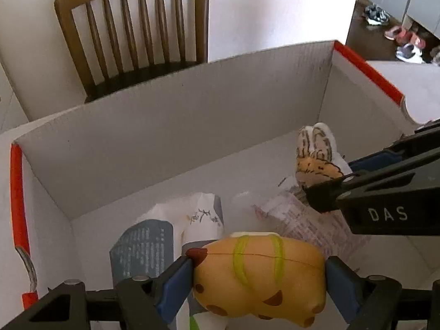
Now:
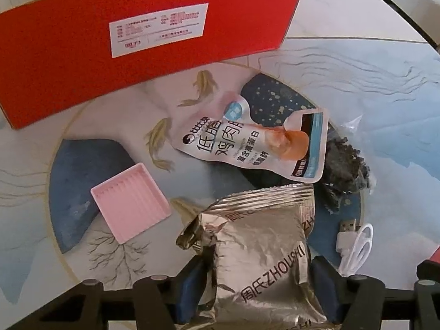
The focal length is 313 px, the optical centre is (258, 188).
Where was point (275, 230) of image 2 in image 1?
out of view
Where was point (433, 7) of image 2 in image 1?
out of view
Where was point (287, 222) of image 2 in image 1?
out of view
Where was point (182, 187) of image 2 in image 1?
out of view
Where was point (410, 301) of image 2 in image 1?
on the gripper
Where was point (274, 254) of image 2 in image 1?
out of view
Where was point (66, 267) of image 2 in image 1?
out of view
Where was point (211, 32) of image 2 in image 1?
hidden
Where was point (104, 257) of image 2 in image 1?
out of view
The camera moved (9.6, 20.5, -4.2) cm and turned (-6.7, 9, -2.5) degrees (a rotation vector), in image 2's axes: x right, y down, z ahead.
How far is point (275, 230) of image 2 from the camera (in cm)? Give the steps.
Match in image 1: out of view, so can't triangulate
Estimated depth ≈ 14.1 cm
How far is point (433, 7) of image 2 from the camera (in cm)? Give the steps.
Match in image 1: out of view, so can't triangulate
Estimated depth ≈ 162.9 cm
